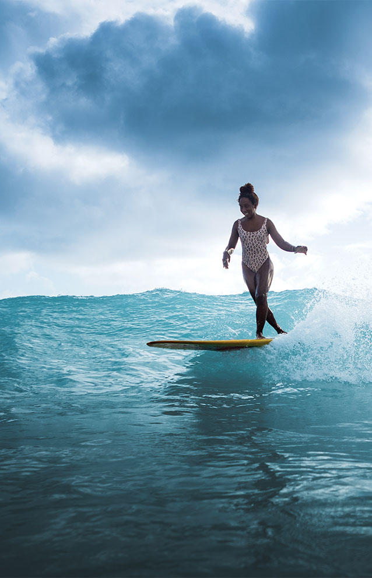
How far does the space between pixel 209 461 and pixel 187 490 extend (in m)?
0.50

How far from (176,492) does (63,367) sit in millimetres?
6343

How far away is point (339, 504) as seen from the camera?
2.06 m

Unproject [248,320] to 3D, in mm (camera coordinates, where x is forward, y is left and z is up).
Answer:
(13656, -1956, -1001)

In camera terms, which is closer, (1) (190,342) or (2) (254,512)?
(2) (254,512)

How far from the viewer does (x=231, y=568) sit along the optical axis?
1.53 metres

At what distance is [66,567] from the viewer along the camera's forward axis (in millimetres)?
1552

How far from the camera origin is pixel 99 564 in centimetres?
156

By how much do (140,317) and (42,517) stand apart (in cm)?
1238

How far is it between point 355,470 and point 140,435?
1655 mm

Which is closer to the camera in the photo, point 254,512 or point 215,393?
point 254,512

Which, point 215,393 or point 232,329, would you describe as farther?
point 232,329

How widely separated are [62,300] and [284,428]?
15586 mm

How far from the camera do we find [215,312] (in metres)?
15.0

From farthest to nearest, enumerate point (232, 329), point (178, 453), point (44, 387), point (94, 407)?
point (232, 329), point (44, 387), point (94, 407), point (178, 453)

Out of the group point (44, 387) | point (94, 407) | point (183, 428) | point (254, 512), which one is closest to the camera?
point (254, 512)

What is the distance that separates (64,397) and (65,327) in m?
7.61

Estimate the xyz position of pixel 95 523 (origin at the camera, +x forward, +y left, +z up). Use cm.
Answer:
(187, 39, -101)

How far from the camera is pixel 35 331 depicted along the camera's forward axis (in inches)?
478

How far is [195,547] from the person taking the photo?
1.67 metres

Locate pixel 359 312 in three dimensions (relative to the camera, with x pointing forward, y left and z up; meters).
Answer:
(8.12, -3.25, -0.43)

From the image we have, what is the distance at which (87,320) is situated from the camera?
14.3 meters

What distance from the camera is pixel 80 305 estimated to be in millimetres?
16875
